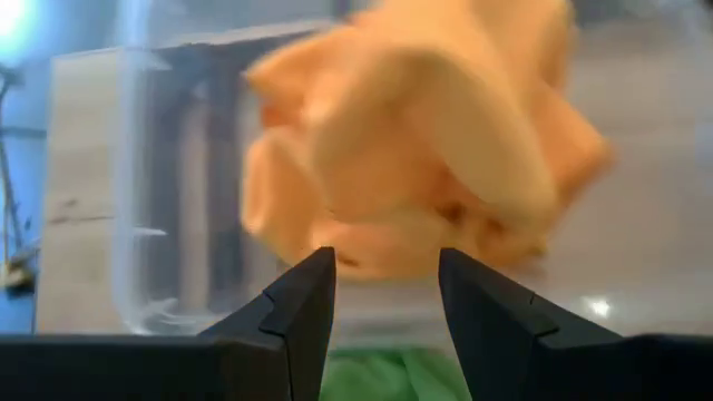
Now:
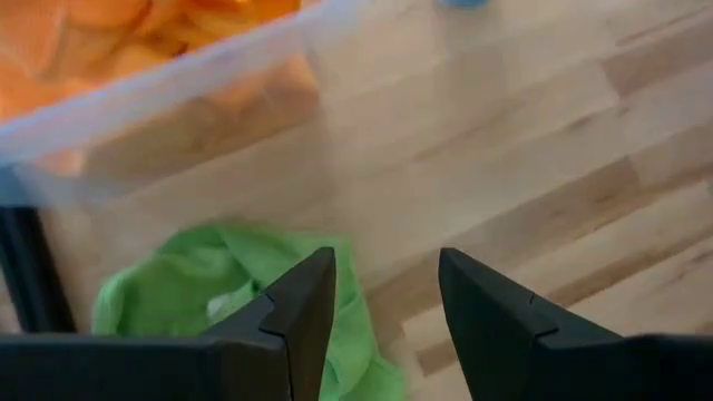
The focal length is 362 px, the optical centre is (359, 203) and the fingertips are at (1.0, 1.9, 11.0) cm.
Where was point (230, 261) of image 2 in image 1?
[405, 382]
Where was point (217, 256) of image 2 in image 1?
[395, 374]
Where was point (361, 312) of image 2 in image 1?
out of view
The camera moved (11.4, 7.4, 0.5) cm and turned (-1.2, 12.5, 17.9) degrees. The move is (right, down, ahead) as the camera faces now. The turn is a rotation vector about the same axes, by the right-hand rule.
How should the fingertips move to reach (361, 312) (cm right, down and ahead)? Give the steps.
In image 1: out of view, so can't triangulate
Depth ≈ 25.0 cm
Right of the camera = (x − centre x) × depth ÷ focal length = (361 − 359) × 25.0 ÷ 362 = 0.1 cm
Down from the camera = (y − centre y) × depth ÷ focal length = (312 − 203) × 25.0 ÷ 362 = 7.5 cm
Offset = (right, down, depth) − fingertips = (0.1, 7.5, 25.0) − (1.0, 1.9, 11.0) = (-0.9, 5.6, 14.0) cm
Between the fingers? no
